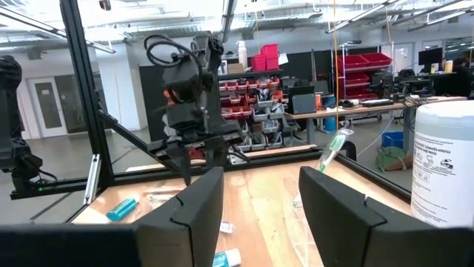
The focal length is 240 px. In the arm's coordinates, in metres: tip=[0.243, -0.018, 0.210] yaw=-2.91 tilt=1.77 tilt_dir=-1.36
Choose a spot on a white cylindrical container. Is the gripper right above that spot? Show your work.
White cylindrical container: at (443, 177)
Going straight down, the gripper lands: below the image
Gap right in the image: about 0.217 m
Gap up in the image: about 0.154 m
Image right, in the arm's axes = (cos(yaw), sin(yaw)) = (cos(-2.91), sin(-2.91)) = (-0.973, -0.230)
Image up, in the arm's axes = (-sin(yaw), cos(yaw)) = (0.230, -0.973)
Move = gap right * image right + gap up * image up = 0.217 * (-0.973, -0.230) + 0.154 * (0.230, -0.973) = (-0.176, -0.200) m
New position = tip + move = (0.243, -0.018) + (-0.176, -0.200) = (0.067, -0.218) m
Length of the move = sqrt((-0.176)^2 + (-0.200)^2) = 0.266 m
Lined up (within 0.02 m)? 0.266 >= 0.02, so no
